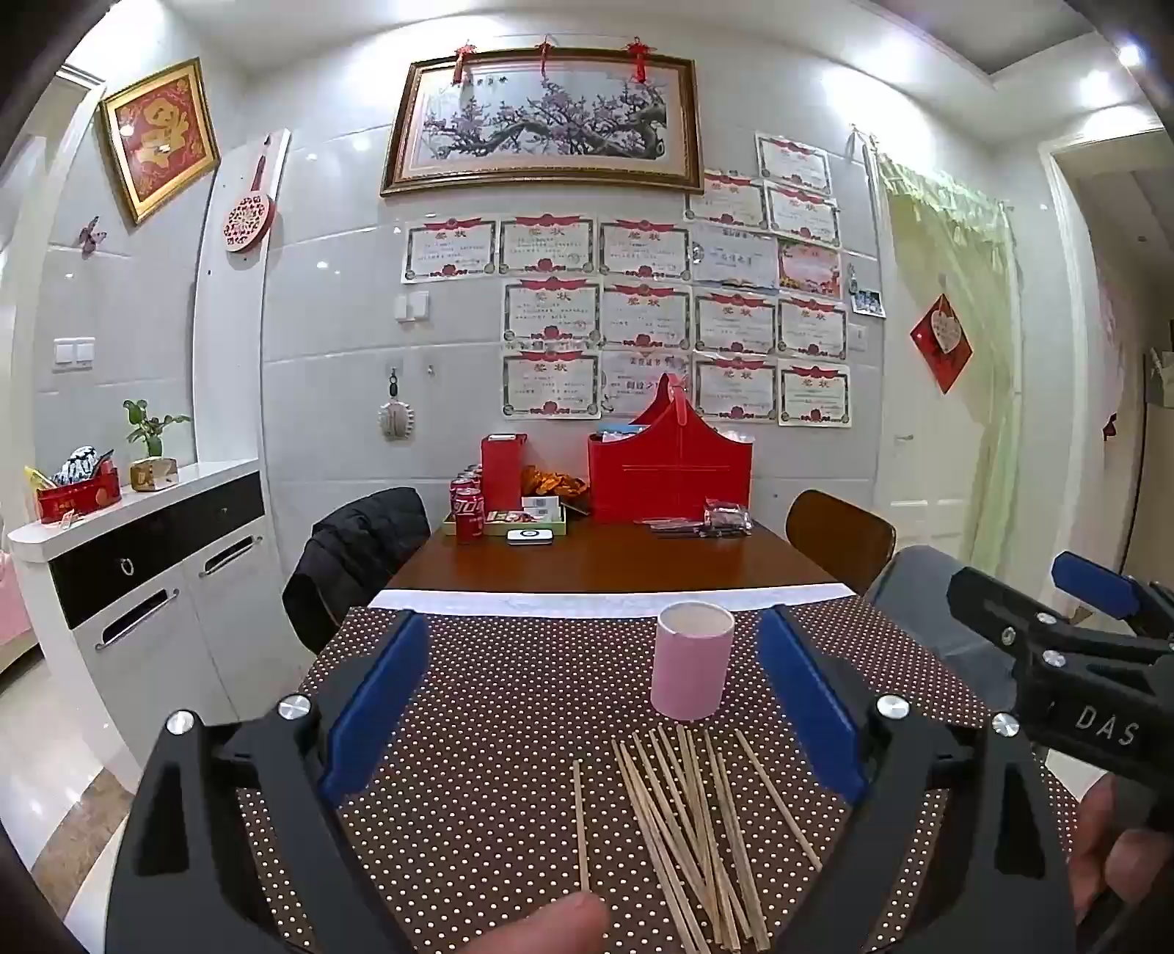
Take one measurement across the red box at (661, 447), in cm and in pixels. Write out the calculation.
Physical size ~ 42.0 cm
Opposite edges: (589, 449), (752, 445)
Apparent size = sqrt((752 - 589)**2 + (449 - 445)**2) = 163 px
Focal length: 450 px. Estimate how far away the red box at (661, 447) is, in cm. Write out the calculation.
Distance from the camera = focal length * physical size / apparent size = 450 * 42.0 / 163 = 116.0 cm
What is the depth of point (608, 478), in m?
1.115
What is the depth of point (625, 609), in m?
0.685
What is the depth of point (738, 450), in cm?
110.6
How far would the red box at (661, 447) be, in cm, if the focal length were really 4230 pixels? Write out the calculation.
Distance from the camera = focal length * physical size / apparent size = 4230 * 42.0 / 163 = 1089.9 cm
